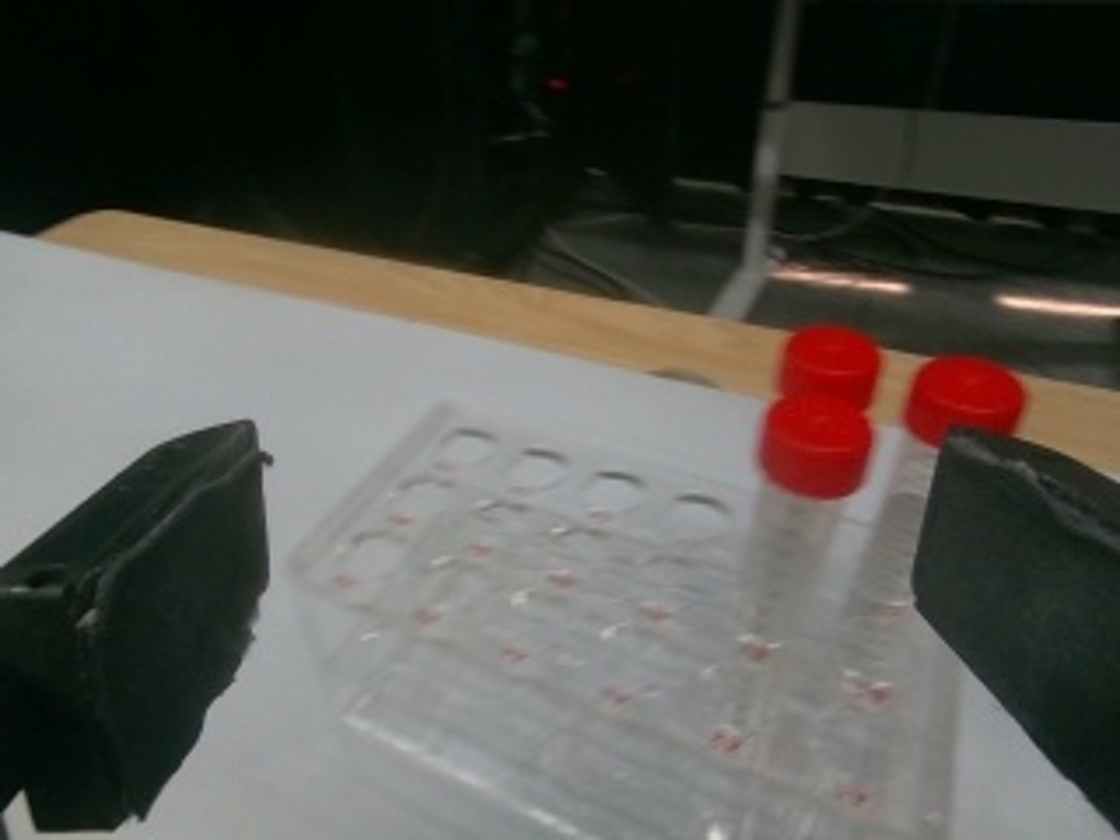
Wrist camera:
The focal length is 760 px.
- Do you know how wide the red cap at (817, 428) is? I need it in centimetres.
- 1.8 cm
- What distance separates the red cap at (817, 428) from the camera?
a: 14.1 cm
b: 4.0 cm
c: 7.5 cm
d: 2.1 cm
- a
